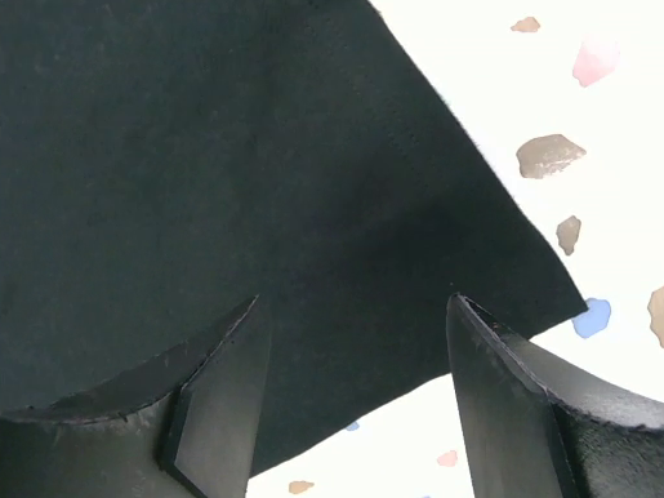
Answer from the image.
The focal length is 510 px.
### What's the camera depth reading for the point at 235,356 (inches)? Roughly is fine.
4 inches

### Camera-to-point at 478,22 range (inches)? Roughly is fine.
6 inches

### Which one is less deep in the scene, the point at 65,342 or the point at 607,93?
the point at 607,93

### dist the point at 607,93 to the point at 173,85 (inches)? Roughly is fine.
6 inches

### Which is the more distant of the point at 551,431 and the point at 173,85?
the point at 173,85

